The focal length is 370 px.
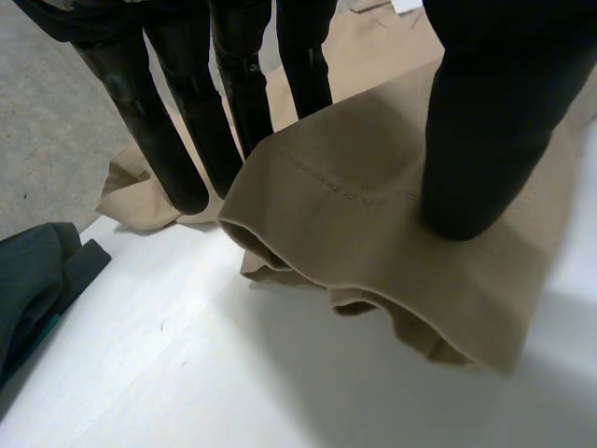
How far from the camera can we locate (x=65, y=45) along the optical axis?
59.5cm

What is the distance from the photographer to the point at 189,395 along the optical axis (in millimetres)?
193

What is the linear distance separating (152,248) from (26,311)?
0.110 m

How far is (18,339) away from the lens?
294mm

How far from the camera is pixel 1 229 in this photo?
0.589 metres

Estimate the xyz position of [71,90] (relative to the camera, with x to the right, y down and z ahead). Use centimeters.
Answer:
(-38.2, -23.0, 60.9)

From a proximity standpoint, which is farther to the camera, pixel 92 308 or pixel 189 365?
pixel 92 308

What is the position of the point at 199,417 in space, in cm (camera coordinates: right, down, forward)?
(-5.0, 9.4, 18.0)

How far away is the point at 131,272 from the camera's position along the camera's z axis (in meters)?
0.333

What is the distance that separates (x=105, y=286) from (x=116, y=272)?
1.7cm

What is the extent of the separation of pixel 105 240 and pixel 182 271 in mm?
248

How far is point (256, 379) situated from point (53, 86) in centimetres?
64.0

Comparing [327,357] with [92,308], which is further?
[92,308]

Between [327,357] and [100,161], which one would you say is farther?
[100,161]

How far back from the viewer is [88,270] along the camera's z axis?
36.8cm

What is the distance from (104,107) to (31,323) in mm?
461

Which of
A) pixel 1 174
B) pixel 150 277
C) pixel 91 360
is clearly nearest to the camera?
pixel 91 360

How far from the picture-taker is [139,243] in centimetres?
38.1

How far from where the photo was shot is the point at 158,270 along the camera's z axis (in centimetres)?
30.6

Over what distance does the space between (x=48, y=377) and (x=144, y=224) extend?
0.162m

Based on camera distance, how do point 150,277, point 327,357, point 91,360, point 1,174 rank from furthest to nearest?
point 1,174 → point 150,277 → point 91,360 → point 327,357

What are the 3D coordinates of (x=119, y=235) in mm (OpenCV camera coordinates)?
(-221, 10, 450)

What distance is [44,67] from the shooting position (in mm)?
585
